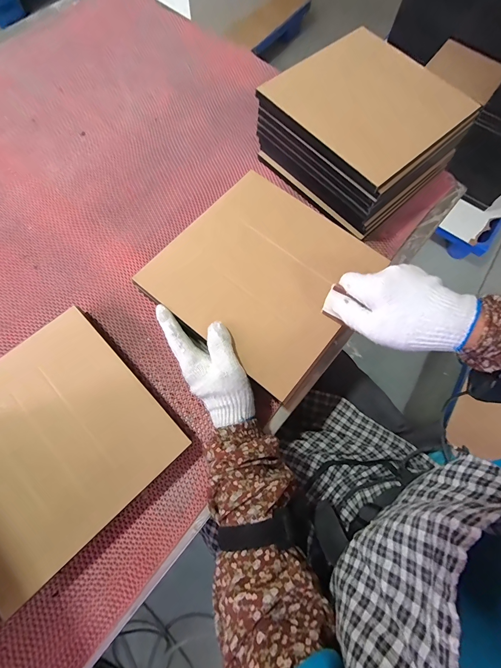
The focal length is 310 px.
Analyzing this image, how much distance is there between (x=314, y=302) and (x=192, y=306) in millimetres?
155

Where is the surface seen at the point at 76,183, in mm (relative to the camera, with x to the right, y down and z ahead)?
(-293, -254, 518)

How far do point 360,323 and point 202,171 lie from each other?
404 millimetres

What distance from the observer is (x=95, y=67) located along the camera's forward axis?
599 millimetres

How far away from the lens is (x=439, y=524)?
8.25 inches

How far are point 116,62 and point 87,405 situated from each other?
663 mm

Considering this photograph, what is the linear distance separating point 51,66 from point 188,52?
0.862 ft

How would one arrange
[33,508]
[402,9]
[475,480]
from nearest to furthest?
[475,480]
[33,508]
[402,9]

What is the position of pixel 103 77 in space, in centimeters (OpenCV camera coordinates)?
(-28.5, -49.6, 59.6)

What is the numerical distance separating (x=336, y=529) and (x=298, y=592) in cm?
11.0

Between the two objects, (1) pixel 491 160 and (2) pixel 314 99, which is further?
(1) pixel 491 160

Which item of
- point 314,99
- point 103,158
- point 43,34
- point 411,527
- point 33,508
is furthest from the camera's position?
point 43,34

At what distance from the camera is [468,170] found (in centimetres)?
113.1

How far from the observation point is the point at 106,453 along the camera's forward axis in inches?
14.27

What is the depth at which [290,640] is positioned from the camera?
0.254 meters

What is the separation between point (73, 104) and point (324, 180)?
492 millimetres

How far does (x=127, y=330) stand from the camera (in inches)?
17.67

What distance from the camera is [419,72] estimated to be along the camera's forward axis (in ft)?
1.517

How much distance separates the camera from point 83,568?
1.161ft

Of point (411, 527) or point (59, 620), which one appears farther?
point (59, 620)

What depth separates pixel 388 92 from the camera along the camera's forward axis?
472 millimetres

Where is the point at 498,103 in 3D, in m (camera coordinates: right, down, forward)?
(0.749, -0.698, 0.932)

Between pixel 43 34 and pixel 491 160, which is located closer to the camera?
pixel 43 34
